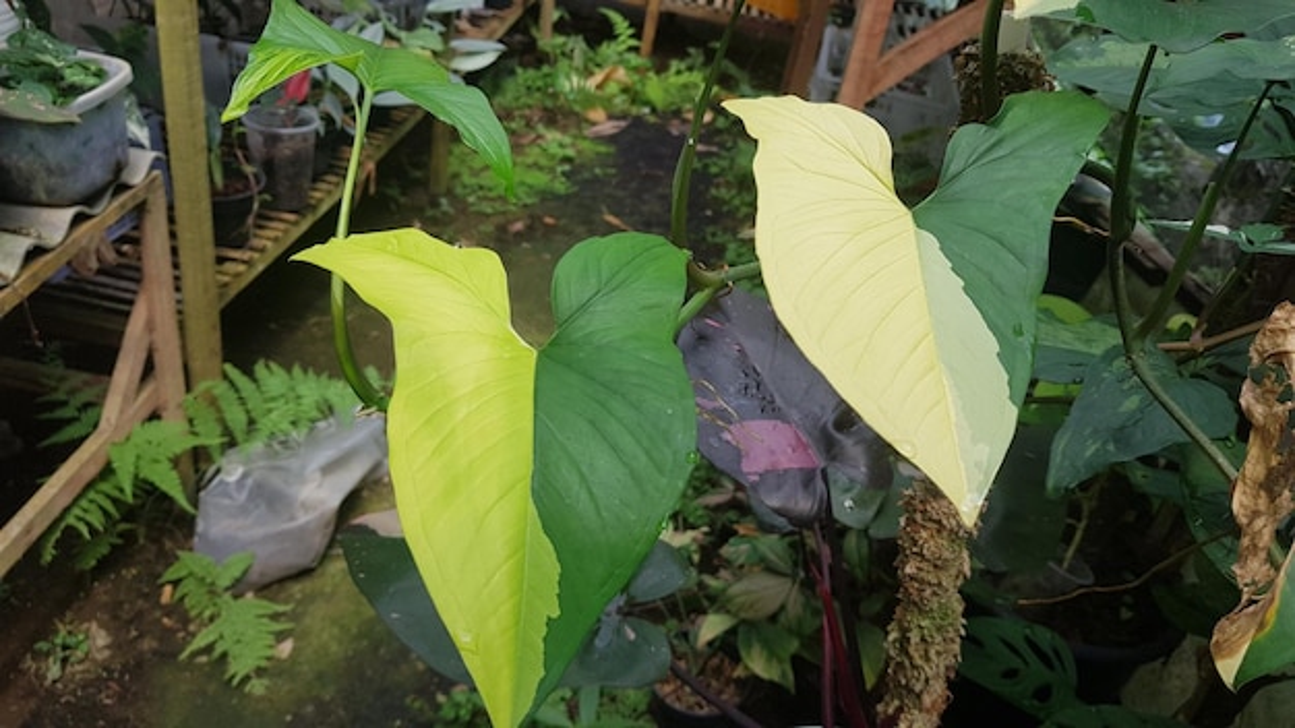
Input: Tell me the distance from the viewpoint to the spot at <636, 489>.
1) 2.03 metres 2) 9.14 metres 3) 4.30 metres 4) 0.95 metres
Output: 4
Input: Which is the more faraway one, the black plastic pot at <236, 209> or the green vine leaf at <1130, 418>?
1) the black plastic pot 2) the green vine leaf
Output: 1
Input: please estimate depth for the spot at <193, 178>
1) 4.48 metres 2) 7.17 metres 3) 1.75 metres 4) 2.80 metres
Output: 3
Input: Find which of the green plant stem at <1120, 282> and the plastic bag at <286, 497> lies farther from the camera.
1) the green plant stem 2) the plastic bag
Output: 2
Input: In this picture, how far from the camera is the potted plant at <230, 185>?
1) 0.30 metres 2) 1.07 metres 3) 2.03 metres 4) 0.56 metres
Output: 3
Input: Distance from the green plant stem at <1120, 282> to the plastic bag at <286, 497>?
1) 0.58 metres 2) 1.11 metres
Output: 2
